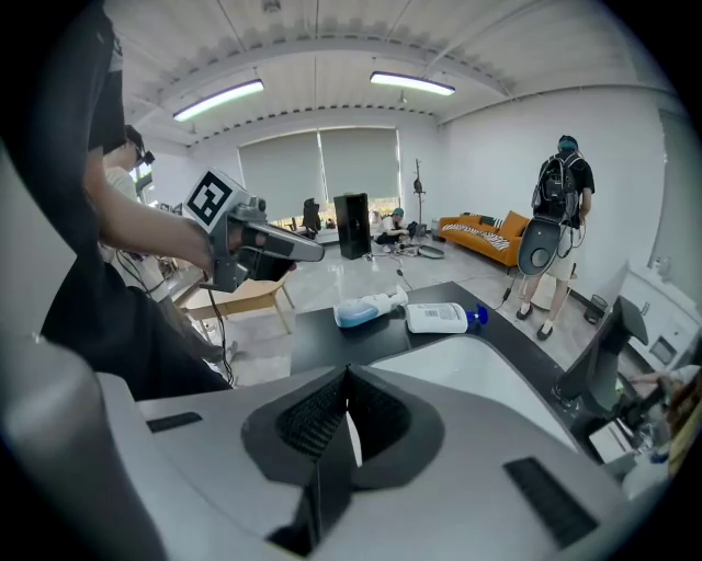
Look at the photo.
Compute the depth of the blue cap at pixel (480, 315) in camera coordinates. around 1.0 feet
Say whether the spot at pixel (405, 265) sits closer to the lens than the spot at pixel (463, 384) does. no
Pick the nearer of the spot at pixel (257, 354) and the spot at pixel (362, 167). the spot at pixel (257, 354)
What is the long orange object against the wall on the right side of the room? It is an orange sofa.
In this picture, how far from the camera is the spot at pixel (479, 226)? around 8.3 feet
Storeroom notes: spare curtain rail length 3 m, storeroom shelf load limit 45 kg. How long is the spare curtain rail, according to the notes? 3 m
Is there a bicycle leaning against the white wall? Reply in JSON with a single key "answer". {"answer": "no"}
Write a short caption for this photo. People working in a bright, white-walled room
